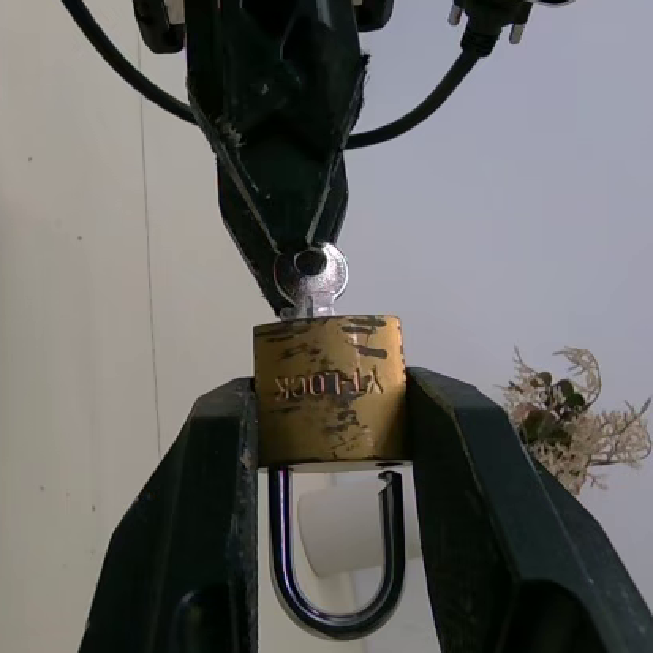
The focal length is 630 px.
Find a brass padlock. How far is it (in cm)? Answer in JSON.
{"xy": [329, 386], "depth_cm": 9.3}
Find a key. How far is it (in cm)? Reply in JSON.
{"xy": [313, 279], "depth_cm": 10.7}
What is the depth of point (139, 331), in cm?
33.3
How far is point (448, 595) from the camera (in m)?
0.075
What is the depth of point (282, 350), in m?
0.097
